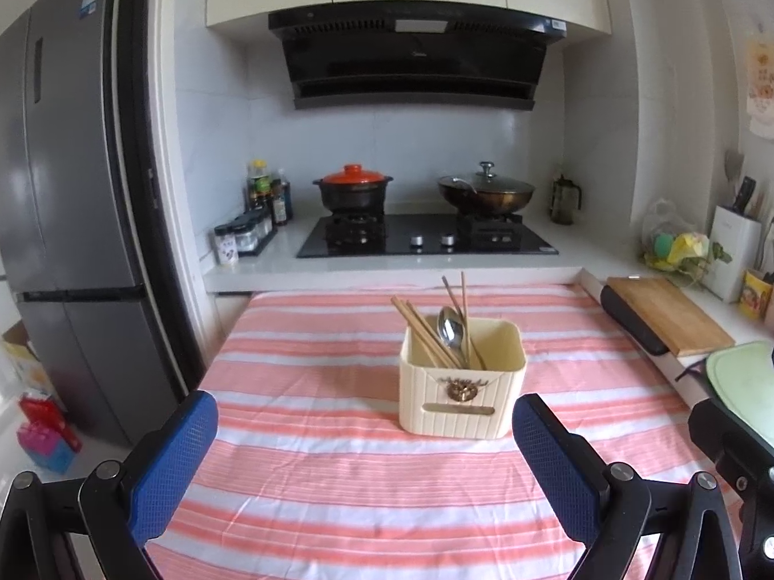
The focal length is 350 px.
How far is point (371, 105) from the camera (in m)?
1.199
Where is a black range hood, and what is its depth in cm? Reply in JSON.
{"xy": [377, 49], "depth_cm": 94.5}
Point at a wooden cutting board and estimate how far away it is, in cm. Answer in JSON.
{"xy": [662, 296], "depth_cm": 61.1}
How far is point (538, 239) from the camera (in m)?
1.015
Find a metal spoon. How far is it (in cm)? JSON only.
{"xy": [450, 327], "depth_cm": 49.6}
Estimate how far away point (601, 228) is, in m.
1.010
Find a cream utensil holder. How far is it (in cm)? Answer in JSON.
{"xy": [443, 402], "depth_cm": 43.0}
